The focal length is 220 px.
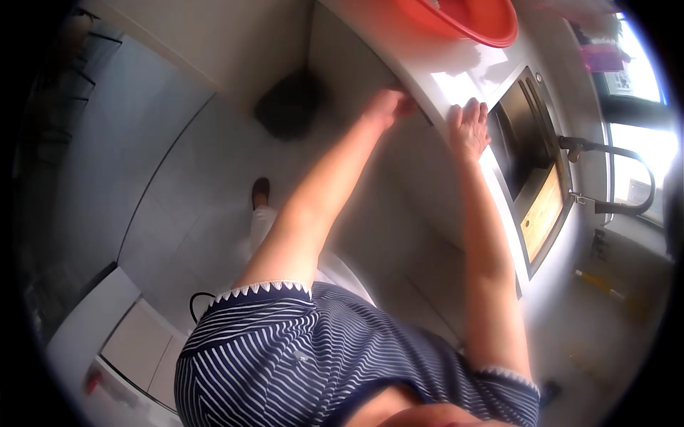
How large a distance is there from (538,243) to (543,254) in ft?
0.195

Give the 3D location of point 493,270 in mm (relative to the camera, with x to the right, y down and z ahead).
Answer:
(197, 85, 235)

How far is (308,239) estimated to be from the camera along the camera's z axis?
0.247 metres

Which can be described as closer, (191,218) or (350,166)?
(350,166)

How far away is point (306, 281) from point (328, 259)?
58.0 centimetres

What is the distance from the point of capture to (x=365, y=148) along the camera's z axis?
352 millimetres

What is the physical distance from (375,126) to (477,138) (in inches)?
7.77

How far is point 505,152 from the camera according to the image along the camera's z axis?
0.629 meters

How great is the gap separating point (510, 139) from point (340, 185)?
72.5cm

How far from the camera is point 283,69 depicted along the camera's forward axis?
679 millimetres

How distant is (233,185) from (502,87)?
1.214 meters

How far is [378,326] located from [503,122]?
0.782 metres

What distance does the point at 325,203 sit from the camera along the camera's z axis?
0.975 ft

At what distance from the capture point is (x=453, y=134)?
1.178 ft

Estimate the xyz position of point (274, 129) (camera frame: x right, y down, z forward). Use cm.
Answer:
(-33.1, -35.9, 94.4)

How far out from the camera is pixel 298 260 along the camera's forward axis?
217mm

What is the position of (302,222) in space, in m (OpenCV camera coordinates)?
(-0.052, 0.019, 0.261)

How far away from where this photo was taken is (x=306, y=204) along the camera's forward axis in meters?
0.278

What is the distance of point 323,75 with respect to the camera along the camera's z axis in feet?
2.172
